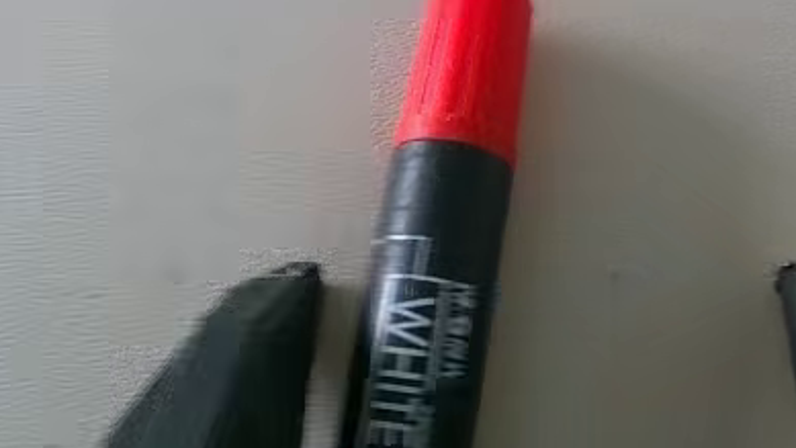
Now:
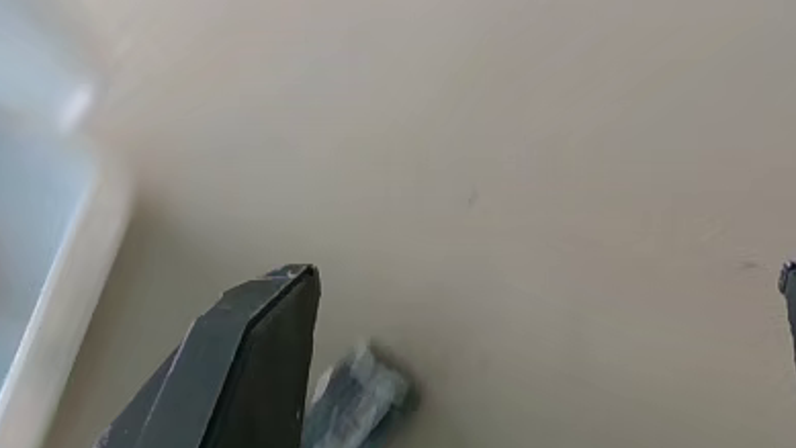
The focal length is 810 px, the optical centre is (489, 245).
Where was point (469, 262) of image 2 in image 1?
hidden
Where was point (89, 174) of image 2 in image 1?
out of view
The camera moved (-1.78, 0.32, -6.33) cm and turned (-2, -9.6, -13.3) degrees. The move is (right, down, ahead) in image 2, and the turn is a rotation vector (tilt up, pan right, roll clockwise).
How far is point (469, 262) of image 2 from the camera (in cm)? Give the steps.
In image 1: hidden, so can't triangulate
Estimated depth ≈ 18.0 cm
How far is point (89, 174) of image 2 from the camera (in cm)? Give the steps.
In image 1: out of view, so can't triangulate
Estimated depth ≈ 19.3 cm
